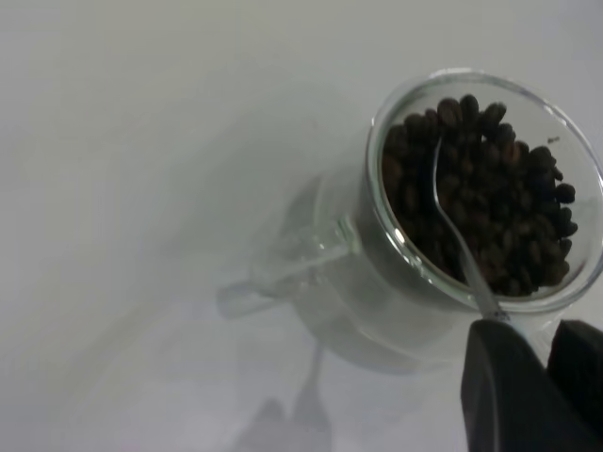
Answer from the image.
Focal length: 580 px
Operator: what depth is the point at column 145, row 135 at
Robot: 25.9cm
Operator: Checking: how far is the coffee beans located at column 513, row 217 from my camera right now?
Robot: 19.7cm
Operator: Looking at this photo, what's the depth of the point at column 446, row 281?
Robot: 17.8cm
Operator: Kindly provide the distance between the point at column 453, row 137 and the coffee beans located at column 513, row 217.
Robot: 3.4cm
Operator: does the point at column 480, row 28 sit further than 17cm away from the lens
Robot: yes
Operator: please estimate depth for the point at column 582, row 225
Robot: 20.6cm
